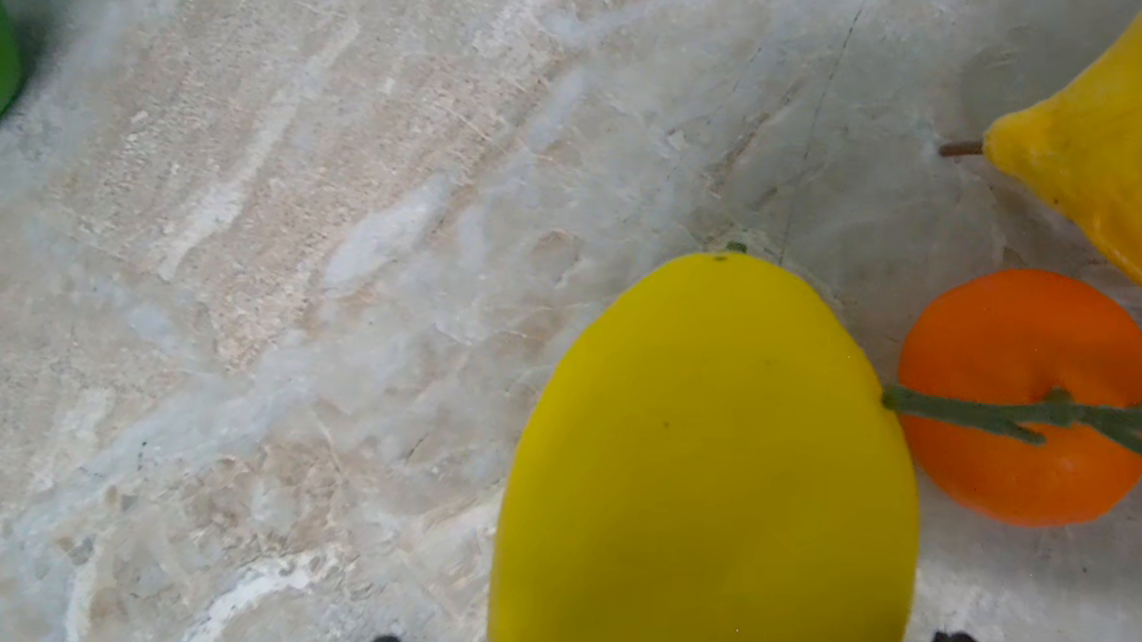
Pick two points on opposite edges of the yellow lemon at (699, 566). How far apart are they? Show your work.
Physical size ~ 6.0 cm
Opposite edges: (501, 511), (906, 624)
Size in pixels = sqrt((906 - 501)**2 + (624 - 511)**2) = 420 px
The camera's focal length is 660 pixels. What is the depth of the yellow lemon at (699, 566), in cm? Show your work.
Depth = focal length * physical size / size in pixels = 660 * 6.0 / 420 = 9.4 cm
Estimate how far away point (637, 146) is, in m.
0.16
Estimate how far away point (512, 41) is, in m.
0.17
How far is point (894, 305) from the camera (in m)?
0.14
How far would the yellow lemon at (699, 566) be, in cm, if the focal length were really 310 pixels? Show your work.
Depth = focal length * physical size / size in pixels = 310 * 6.0 / 420 = 4.4 cm
